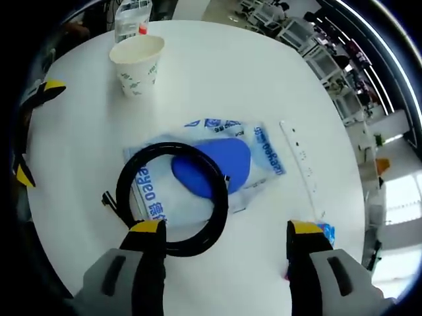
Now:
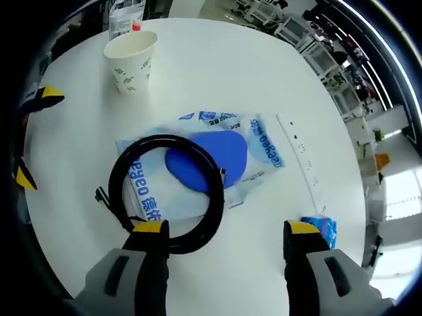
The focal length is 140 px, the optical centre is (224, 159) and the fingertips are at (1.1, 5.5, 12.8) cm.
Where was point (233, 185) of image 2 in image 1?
[236, 191]
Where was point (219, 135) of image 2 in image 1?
[224, 143]
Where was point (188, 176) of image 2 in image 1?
[193, 183]
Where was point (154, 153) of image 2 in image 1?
[160, 159]
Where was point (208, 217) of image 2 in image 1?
[212, 222]
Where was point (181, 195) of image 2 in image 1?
[187, 200]
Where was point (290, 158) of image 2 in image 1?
[291, 165]
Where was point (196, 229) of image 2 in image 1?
[200, 233]
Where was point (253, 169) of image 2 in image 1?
[256, 176]
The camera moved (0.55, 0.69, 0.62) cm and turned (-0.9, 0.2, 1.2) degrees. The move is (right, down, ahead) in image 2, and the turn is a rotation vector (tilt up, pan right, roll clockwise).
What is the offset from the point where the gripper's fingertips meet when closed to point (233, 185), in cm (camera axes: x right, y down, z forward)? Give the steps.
In image 1: (236, 191)
Lens distortion: small
Without the rotation = (236, 191) rotated by (0.9, -0.2, -1.2) degrees = (236, 188)
Shift in x = 236 − 233 = 3 px, too small to triangulate
Depth by eye ≈ 17.7 cm
Right of the camera = (x − centre x) × depth ÷ focal length = (233 − 224) × 17.7 ÷ 140 = 1.1 cm
Down from the camera = (y − centre y) × depth ÷ focal length = (185 − 159) × 17.7 ÷ 140 = 3.3 cm
From the fingertips = (right, down, depth) − fingertips = (1.1, 3.3, 17.7) − (1.1, 5.5, 12.8) = (0.0, -2.2, 4.9) cm
Between the fingers? no
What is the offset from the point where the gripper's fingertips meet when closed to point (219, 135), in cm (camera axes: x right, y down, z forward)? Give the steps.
In image 1: (224, 143)
Lens distortion: small
Without the rotation = (224, 143) rotated by (0.9, -0.2, -1.2) degrees = (223, 141)
Shift in y = 141 − 135 = 6 px, too small to triangulate
Depth by eye ≈ 19.0 cm
Right of the camera = (x − centre x) × depth ÷ focal length = (219 − 224) × 19.0 ÷ 140 = -0.7 cm
Down from the camera = (y − centre y) × depth ÷ focal length = (135 − 159) × 19.0 ÷ 140 = -3.3 cm
From the fingertips = (right, down, depth) − fingertips = (-0.7, -3.3, 19.0) − (1.1, 5.5, 12.8) = (-1.8, -8.8, 6.2) cm
Between the fingers? no
